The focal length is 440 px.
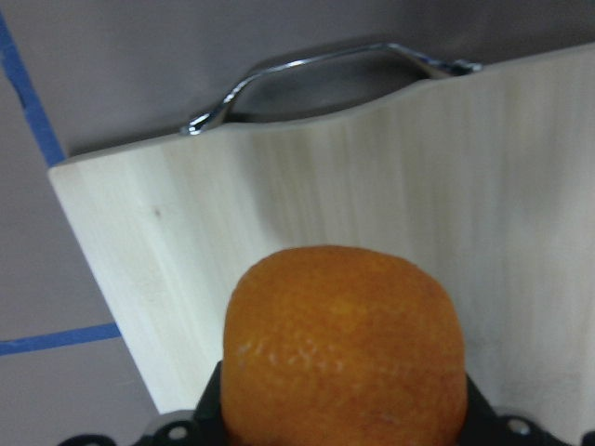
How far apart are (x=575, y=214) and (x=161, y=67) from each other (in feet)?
0.636

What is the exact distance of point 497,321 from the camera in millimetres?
221

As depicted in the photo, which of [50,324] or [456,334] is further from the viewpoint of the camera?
[50,324]

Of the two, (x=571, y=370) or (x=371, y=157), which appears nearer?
(x=371, y=157)

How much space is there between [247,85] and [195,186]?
0.051 metres

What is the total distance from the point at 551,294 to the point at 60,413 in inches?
12.68

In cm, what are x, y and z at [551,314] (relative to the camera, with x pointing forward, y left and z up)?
(21.7, -12.3, -4.6)

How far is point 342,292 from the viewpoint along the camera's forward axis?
0.409 ft

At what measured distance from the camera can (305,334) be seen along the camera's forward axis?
116mm

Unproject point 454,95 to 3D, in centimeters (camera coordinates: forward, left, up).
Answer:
(17.7, -6.1, 5.1)

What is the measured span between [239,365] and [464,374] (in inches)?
2.61

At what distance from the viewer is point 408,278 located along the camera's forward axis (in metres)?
0.134

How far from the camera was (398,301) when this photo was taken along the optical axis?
0.408 feet

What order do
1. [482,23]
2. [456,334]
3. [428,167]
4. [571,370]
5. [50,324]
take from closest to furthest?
1. [456,334]
2. [482,23]
3. [428,167]
4. [571,370]
5. [50,324]

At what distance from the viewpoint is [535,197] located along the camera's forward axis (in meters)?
0.191

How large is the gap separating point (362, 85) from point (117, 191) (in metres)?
0.122

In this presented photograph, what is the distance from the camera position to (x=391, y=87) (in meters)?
0.184

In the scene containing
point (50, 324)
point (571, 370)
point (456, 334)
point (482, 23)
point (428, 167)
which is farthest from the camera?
point (50, 324)

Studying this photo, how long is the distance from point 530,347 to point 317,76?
17.5 cm

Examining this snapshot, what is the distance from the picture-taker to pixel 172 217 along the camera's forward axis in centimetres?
20.9

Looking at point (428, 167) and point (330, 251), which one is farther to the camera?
point (428, 167)

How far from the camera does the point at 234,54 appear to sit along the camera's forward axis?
0.598 ft

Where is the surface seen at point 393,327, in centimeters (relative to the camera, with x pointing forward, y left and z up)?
(11.9, -2.4, -2.9)
